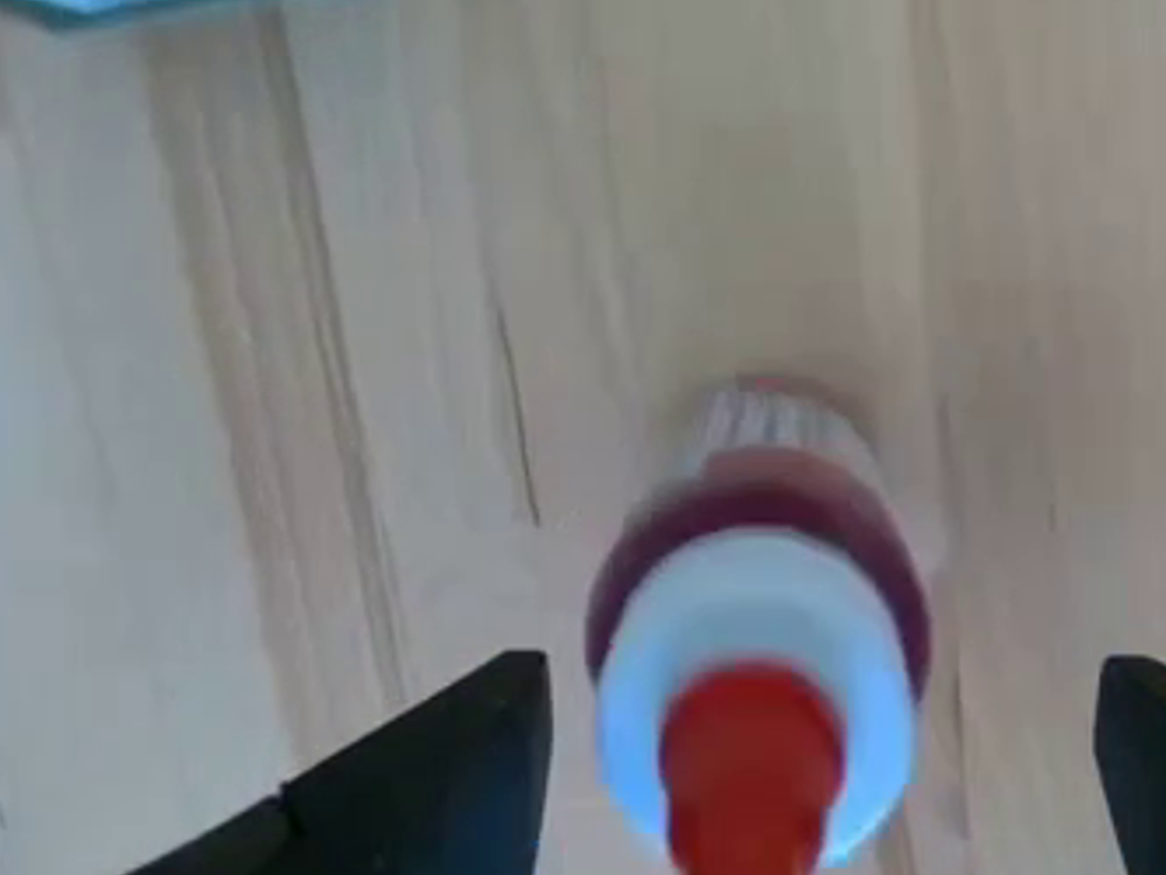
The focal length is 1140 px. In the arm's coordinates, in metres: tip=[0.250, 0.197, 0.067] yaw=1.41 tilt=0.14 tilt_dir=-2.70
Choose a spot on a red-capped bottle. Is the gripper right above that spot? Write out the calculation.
Red-capped bottle: at (754, 649)
Where the gripper would land: (839, 707)
Offset right in the image ≈ -0.007 m
Offset up in the image ≈ 0.013 m
Image right, in the arm's axes = (cos(yaw), sin(yaw)) = (cos(1.41), sin(1.41)) = (0.160, 0.987)
Image up, in the arm's axes = (-sin(yaw), cos(yaw)) = (-0.987, 0.160)
Move = offset right * image right + offset up * image up = -0.007 * (0.160, 0.987) + 0.013 * (-0.987, 0.160) = (-0.014, -0.005) m
Goal = tip + move = (0.250, 0.197) + (-0.014, -0.005) = (0.236, 0.192) m
Distance to move = sqrt((-0.014)^2 + (-0.005)^2) = 0.015 m
Lined up (within 0.02 m)? 0.015 < 0.02, so yes
